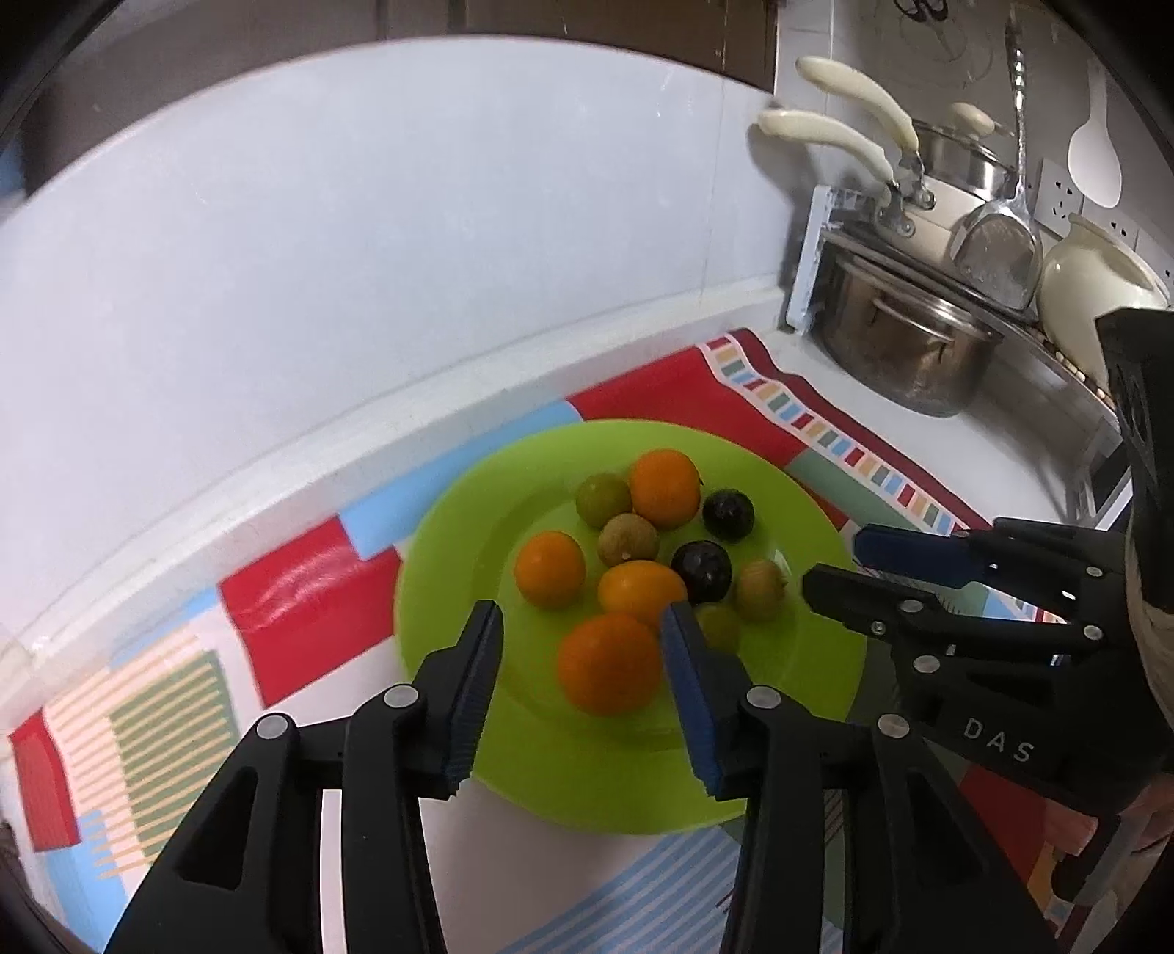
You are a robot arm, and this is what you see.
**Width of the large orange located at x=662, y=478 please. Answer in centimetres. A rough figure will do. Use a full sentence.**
For the large orange located at x=662, y=478, the width is 3 cm.

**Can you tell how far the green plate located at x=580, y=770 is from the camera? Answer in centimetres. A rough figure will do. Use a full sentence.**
The green plate located at x=580, y=770 is at a depth of 14 cm.

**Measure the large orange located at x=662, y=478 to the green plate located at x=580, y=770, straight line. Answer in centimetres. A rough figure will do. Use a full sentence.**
The large orange located at x=662, y=478 and the green plate located at x=580, y=770 are 13 cm apart.

